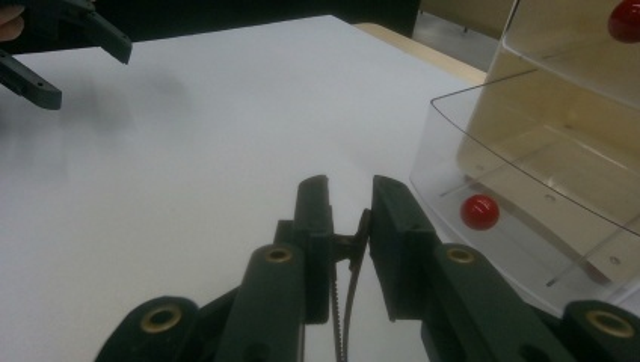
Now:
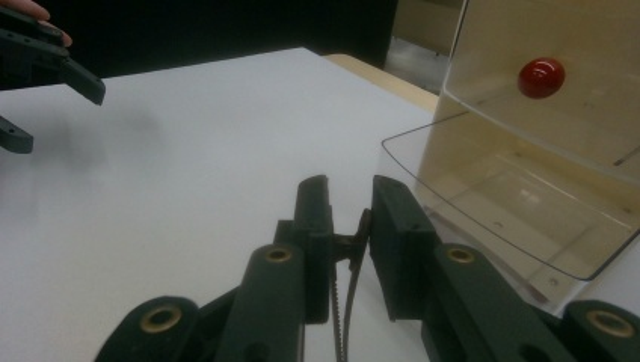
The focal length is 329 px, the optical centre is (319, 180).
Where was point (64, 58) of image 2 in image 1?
[90, 12]
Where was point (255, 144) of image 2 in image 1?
[283, 110]
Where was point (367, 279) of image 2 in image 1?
hidden
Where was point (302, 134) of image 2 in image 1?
[332, 102]
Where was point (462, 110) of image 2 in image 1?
[520, 71]
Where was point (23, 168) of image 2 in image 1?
[52, 128]
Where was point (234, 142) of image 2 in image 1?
[261, 108]
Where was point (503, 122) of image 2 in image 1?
[575, 78]
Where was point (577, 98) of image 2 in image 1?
out of view
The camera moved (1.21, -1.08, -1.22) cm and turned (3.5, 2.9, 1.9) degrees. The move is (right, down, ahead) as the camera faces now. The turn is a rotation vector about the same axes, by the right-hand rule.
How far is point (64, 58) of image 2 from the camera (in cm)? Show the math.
In image 1: (90, 12)
Lens distortion: small
Without the rotation = (90, 12) rotated by (-3.5, -2.9, -1.9) degrees = (66, 39)
Disparity in y = 39 - 58 = -19 px
Pixels from centre = 39 - 180 = -141 px
Depth = (focal length * move down - pixels from centre * move ahead) / disparity = (329 * (-1.08) - (-141) * (-1.22)) / (-19) = (-355.32 - 172.02) / (-19) = -527.34 / (-19) = 27.8 cm
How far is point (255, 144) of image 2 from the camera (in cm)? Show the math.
In image 1: (283, 110)
Lens distortion: small
Without the rotation = (283, 110) rotated by (-3.5, -2.9, -1.9) degrees = (265, 132)
Disparity in y = 132 - 144 = -12 px
Pixels from centre = 132 - 180 = -48 px
Depth = (focal length * move down - pixels from centre * move ahead) / disparity = (329 * (-1.08) - (-48) * (-1.22)) / (-12) = (-355.32 - 58.56) / (-12) = -413.88 / (-12) = 34.5 cm
